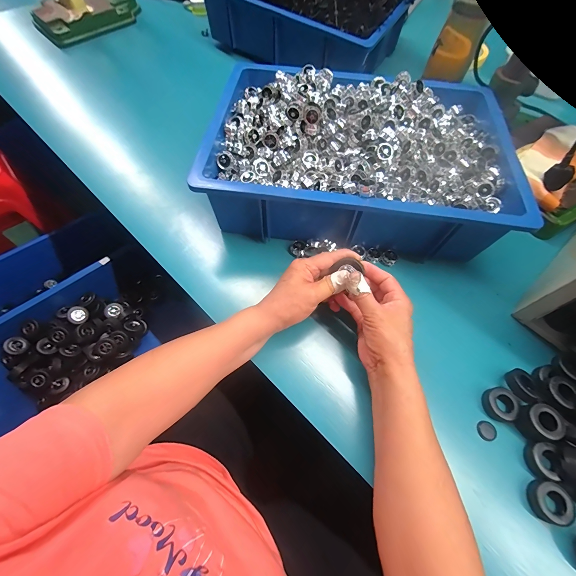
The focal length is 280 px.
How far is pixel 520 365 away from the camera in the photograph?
1.235 feet

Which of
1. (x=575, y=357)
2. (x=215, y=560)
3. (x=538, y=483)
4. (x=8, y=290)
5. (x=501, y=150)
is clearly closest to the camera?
(x=215, y=560)

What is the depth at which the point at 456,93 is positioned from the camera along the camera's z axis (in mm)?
514

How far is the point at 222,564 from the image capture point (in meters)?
0.253

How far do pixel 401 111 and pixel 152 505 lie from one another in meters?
0.571

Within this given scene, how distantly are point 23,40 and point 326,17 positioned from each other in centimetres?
93.4

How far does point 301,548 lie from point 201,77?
47.86 inches

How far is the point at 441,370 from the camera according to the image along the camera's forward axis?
14.98 inches

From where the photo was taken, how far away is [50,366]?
1.884ft

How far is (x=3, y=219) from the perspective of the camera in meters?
1.366

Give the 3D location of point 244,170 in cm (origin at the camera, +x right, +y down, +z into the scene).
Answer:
(-6.4, -17.4, 41.1)

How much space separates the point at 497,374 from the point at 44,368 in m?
0.806

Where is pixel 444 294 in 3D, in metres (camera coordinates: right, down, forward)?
(0.245, 0.010, 0.435)

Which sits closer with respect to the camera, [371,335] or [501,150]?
[371,335]

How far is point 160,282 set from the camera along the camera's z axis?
68.2 cm

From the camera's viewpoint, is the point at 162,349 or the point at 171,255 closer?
the point at 162,349

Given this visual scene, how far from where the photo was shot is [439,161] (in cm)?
40.3

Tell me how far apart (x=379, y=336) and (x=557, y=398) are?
0.233 metres

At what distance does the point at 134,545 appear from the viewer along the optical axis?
0.213 meters

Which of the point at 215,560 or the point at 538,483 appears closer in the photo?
the point at 215,560

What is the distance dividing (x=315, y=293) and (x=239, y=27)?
752 millimetres

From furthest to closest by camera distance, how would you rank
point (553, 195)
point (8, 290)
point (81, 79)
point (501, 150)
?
point (8, 290), point (81, 79), point (553, 195), point (501, 150)

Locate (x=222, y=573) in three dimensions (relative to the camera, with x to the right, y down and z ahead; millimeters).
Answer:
(-57, 251, 244)
